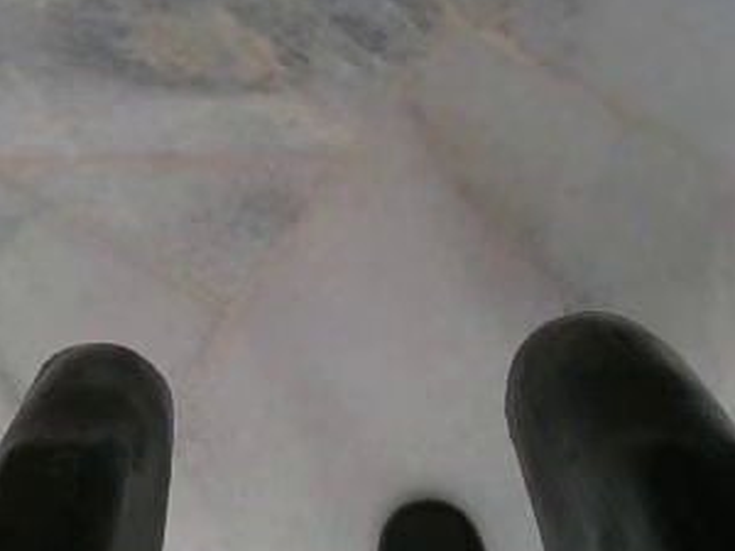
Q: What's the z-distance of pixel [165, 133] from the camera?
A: 66.5 cm from the camera.
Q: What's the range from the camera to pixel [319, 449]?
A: It's 63.8 cm away.
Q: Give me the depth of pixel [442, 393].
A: Approximately 64.4 cm.
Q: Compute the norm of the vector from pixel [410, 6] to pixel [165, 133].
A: I'd say 18.4 cm.
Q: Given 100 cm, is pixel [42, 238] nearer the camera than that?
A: yes
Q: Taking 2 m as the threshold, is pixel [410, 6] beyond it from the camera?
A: no
